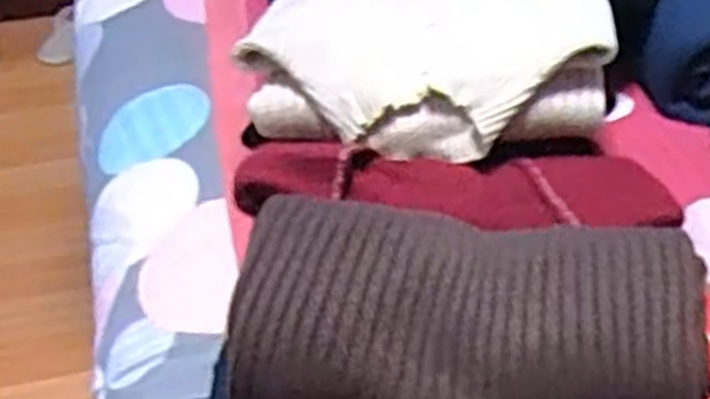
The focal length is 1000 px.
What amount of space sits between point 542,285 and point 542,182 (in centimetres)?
15.0

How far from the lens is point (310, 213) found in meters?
0.577

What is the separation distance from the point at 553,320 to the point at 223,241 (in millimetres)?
278

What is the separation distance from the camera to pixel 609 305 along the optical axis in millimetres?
506

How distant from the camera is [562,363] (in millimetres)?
511

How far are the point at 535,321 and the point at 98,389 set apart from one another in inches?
12.48

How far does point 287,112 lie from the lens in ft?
2.313

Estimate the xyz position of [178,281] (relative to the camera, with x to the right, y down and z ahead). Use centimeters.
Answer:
(-11.9, 5.7, 70.1)

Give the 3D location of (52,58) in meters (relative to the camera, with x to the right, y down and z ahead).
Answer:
(-0.635, -0.299, 2.189)

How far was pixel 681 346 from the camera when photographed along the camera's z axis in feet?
1.640

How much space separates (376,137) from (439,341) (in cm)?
20.3

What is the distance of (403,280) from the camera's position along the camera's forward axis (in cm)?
52.8

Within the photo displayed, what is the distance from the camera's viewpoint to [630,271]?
511 mm

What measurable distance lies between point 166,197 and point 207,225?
5.8 cm

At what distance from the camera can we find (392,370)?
20.79 inches

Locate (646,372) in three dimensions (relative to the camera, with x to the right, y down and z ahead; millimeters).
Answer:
(151, 90, 503)

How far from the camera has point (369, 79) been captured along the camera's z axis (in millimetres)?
692

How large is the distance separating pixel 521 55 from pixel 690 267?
0.201 meters
